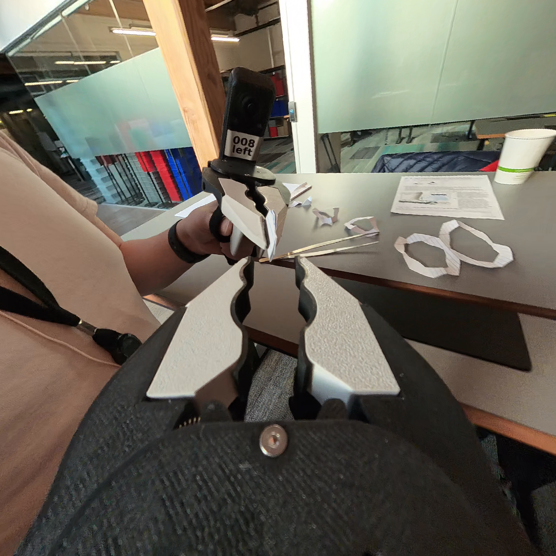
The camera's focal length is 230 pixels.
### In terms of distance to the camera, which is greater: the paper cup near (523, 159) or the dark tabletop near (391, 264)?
paper cup

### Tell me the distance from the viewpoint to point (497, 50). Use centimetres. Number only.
144.9

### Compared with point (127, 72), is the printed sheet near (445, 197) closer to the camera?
Yes.

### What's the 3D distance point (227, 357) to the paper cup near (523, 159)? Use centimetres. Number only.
83.0

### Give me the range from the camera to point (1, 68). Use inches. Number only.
171.6

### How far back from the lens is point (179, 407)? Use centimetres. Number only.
6.0

